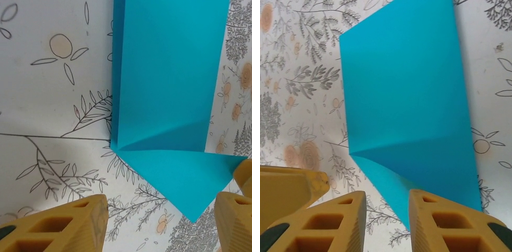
| finger alignment to the paper located at x=169, y=79 | 0.005m right, 0.043m up |
| forward distance from the fingertips along the approach axis to the paper located at x=169, y=79 | 0.058m |
